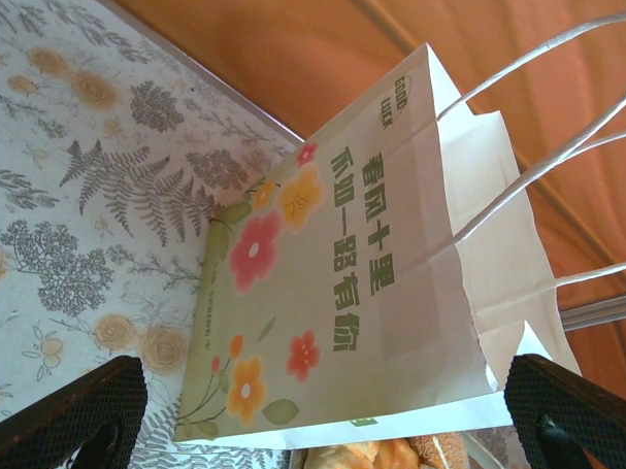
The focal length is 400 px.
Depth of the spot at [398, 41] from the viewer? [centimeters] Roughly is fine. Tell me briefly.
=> That's 48 centimeters.
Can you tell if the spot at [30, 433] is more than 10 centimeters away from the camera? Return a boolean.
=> false
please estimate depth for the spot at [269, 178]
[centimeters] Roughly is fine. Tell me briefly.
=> 34 centimeters.
